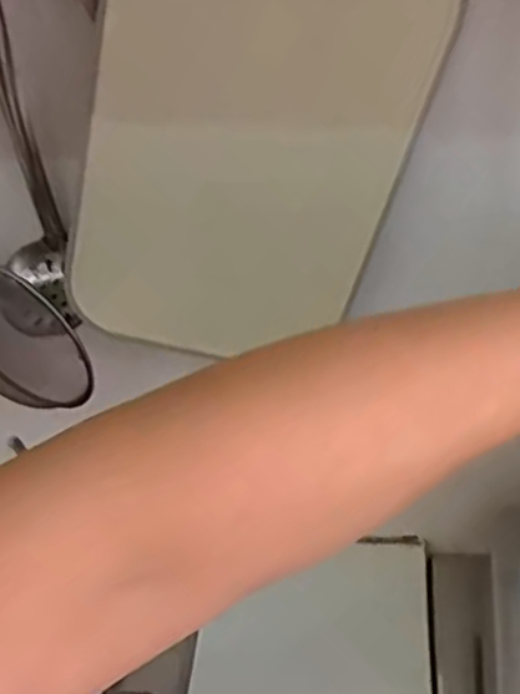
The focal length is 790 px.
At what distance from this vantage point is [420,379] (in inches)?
9.60

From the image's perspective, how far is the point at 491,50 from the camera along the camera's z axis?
49.0 centimetres

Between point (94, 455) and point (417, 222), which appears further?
point (417, 222)

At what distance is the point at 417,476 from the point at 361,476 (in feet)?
0.081

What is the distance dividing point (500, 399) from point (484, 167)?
310 mm

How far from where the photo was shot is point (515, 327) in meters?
0.260

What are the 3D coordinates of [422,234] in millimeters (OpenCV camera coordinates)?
(111, -73, 549)

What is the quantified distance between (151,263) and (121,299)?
0.032 metres

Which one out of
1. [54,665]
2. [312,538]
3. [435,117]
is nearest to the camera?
[54,665]

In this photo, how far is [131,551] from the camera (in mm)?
210

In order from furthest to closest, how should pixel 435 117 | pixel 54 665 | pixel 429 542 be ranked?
pixel 429 542 > pixel 435 117 > pixel 54 665

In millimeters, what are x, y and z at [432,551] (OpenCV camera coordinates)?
(170, 202, 750)

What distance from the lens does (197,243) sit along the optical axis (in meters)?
0.564

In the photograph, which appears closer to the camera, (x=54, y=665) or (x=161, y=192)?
(x=54, y=665)

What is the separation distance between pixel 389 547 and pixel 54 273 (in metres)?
0.386

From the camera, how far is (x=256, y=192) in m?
0.579

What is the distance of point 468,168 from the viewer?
0.530 m

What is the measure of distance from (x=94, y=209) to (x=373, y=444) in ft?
1.134

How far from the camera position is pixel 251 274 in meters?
0.637

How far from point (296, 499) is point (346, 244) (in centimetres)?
48.6

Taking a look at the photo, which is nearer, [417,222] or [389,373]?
[389,373]

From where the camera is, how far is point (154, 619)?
0.728ft

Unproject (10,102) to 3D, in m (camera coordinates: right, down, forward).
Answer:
(-0.168, -0.162, 0.578)
